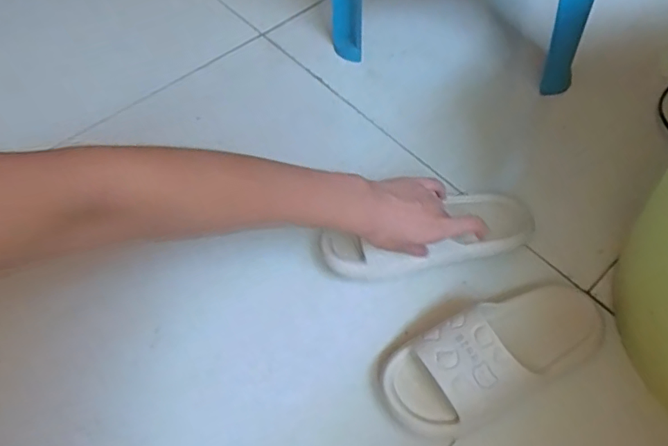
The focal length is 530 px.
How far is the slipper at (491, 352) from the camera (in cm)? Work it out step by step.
Opposite edges: (391, 414), (591, 298)
Real size across the line of sight ≈ 22.7 cm
Apparent size = √((591 − 391)² + (414 − 298)²) = 231 px
Depth = focal length × real size ÷ apparent size = 530 × 22.7 ÷ 231 = 52.1 cm
